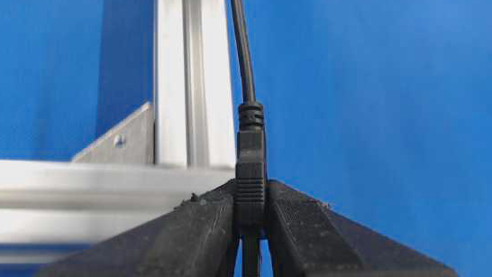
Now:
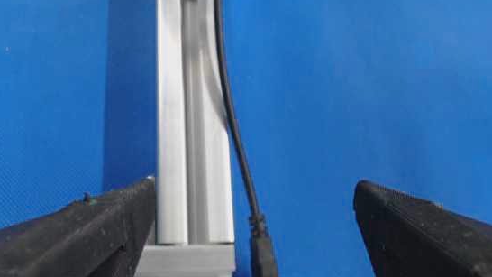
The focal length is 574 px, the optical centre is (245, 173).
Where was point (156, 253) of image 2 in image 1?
[156, 175]
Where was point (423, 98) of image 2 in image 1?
[417, 56]
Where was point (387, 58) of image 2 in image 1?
[382, 18]
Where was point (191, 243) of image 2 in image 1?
[191, 168]
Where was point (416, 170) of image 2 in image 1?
[414, 121]
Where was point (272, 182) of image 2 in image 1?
[270, 126]
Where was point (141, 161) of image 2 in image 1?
[137, 101]
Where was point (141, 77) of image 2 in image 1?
[137, 22]
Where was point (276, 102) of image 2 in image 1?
[273, 52]
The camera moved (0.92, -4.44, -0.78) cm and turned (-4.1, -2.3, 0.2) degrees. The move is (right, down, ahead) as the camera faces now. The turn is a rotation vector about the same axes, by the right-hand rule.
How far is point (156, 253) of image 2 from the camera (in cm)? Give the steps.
Same point in image 1: (156, 175)
Lens distortion: small
With the camera's turn undone = (156, 175) rotated by (4.1, 2.3, -0.2) degrees = (179, 134)
Shift in y = 134 - 253 = -119 px
Pixels from centre = 134 - 173 = -39 px
Depth = (focal length * move down - pixels from centre * move ahead) / shift = (574 * (-4.44) - (-39) * (-0.78)) / (-119) = (-2548.56 - 30.42) / (-119) = -2578.98 / (-119) = 21.7 cm
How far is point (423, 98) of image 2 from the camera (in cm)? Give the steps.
Same point in image 1: (417, 56)
Lens distortion: small
With the camera's turn undone = (417, 56) rotated by (4.1, 2.3, -0.2) degrees = (445, 10)
Shift in y = 10 - 98 = -88 px
Pixels from centre = 10 - 173 = -163 px
Depth = (focal length * move down - pixels from centre * move ahead) / shift = (574 * (-4.44) - (-163) * (-0.78)) / (-88) = (-2548.56 - 127.14) / (-88) = -2675.7 / (-88) = 30.4 cm
